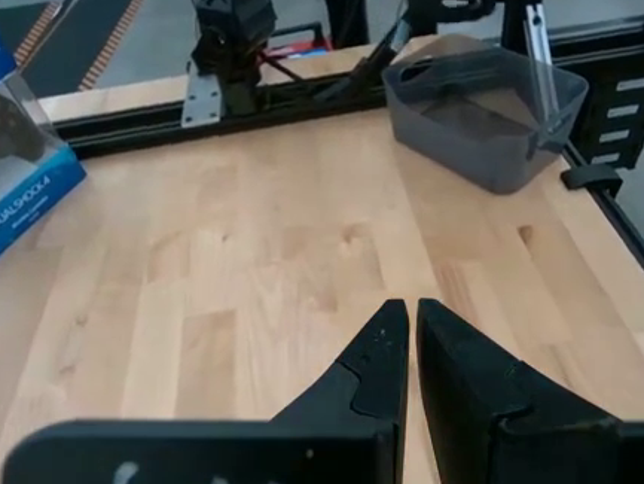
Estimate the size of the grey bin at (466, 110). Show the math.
Physical size ~ 21.7 cm
Edge pixels: (383, 71), (562, 144)
Apparent size = sqrt((562 - 383)**2 + (144 - 71)**2) = 193 px
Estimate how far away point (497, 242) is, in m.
0.469
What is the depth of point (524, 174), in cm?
50.3
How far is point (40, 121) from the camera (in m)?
0.539
